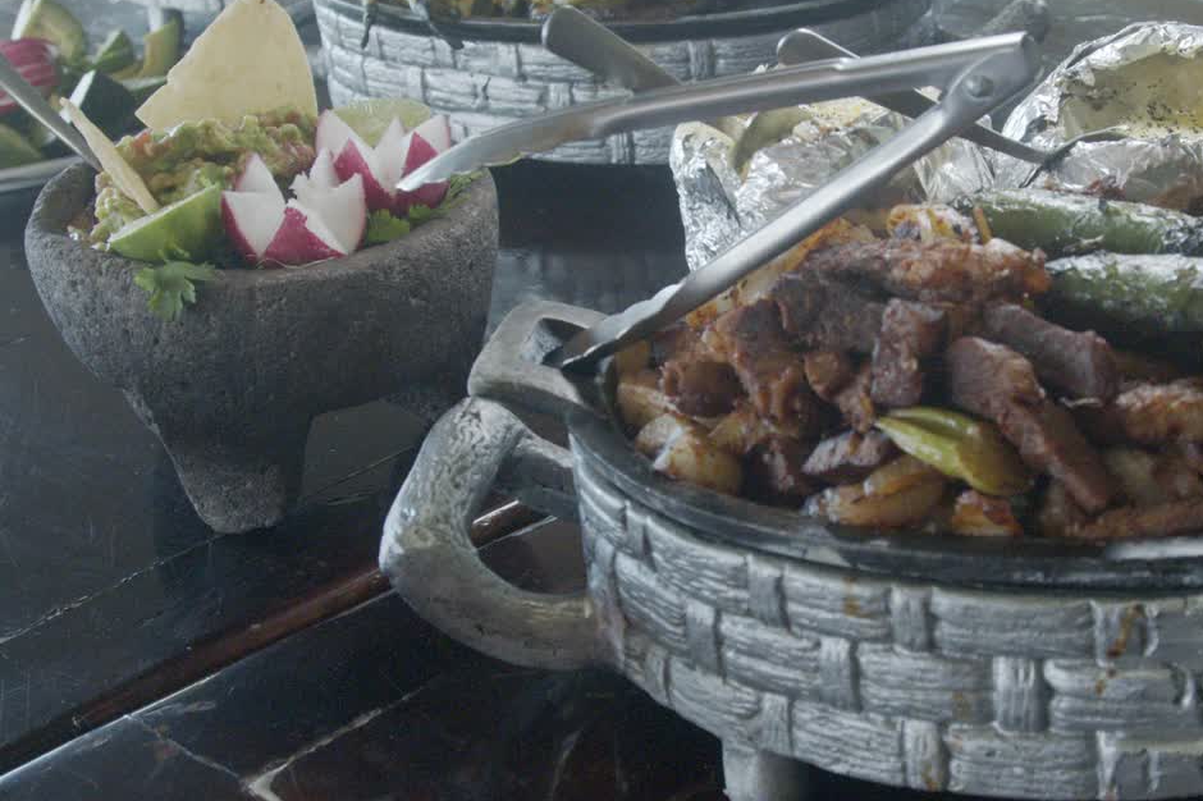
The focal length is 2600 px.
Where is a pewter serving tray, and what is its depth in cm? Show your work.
Location: (549, 83)
Edges: (328, 59), (932, 24)
Apparent size = sqrt((932 - 328)**2 + (59 - 24)**2) = 605 px
Real size ~ 28.5 cm
Distance = focal length * real size / apparent size = 2600 * 28.5 / 605 = 122.5 cm
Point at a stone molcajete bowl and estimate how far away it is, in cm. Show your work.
Location: (268, 341)
Edges: (77, 355), (484, 321)
Apparent size = sqrt((484 - 77)**2 + (355 - 321)**2) = 408 px
Real size ~ 14.1 cm
Distance = focal length * real size / apparent size = 2600 * 14.1 / 408 = 89.9 cm
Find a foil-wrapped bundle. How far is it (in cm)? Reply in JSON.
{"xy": [1175, 111], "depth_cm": 103.3}
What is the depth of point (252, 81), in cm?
98.1
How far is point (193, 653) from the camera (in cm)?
84.5
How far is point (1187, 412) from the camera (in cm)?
69.6
